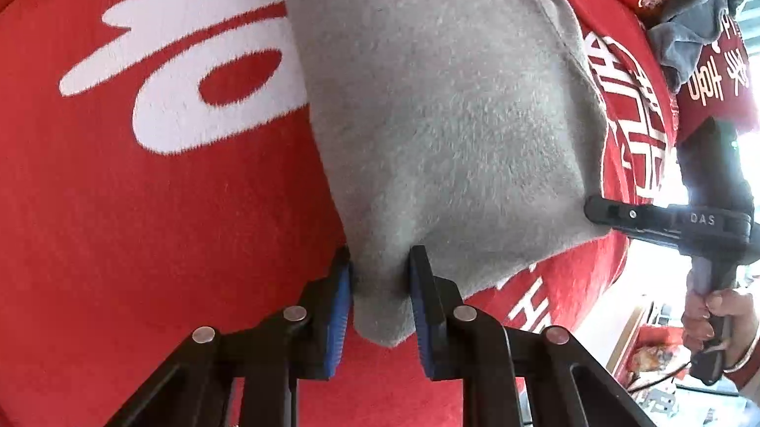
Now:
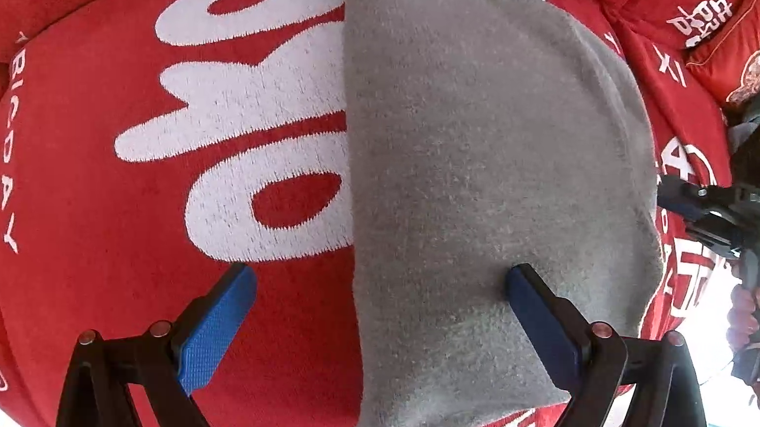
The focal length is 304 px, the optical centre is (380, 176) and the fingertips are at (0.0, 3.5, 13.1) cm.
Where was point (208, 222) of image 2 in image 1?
[157, 117]
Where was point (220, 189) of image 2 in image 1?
[166, 86]
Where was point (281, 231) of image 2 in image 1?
[230, 106]
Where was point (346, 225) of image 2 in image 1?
[294, 88]
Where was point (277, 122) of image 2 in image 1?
[216, 20]
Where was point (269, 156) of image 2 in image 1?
[211, 47]
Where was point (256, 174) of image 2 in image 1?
[200, 65]
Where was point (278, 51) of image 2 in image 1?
out of view
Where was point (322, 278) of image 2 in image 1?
[279, 144]
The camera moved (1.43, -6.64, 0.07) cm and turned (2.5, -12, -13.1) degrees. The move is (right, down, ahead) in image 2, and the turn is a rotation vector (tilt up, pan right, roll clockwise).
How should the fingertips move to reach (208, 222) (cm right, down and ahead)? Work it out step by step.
In image 1: (157, 117)
Lens distortion: too large to triangulate
Depth ≈ 13.6 cm
Right of the camera ≈ -8.7 cm
Down from the camera ≈ 2.3 cm
Offset = (right, down, depth) - fingertips = (-8.7, 2.3, 13.6) - (0.0, 3.5, 13.1) = (-8.7, -1.2, 0.5) cm
Between the fingers? no
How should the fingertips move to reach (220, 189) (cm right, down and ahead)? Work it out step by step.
In image 1: (166, 86)
Lens distortion: too large to triangulate
Depth ≈ 14.0 cm
Right of the camera ≈ -8.2 cm
Down from the camera ≈ 0.7 cm
Offset = (right, down, depth) - fingertips = (-8.2, 0.7, 14.0) - (0.0, 3.5, 13.1) = (-8.2, -2.8, 0.9) cm
Between the fingers? no
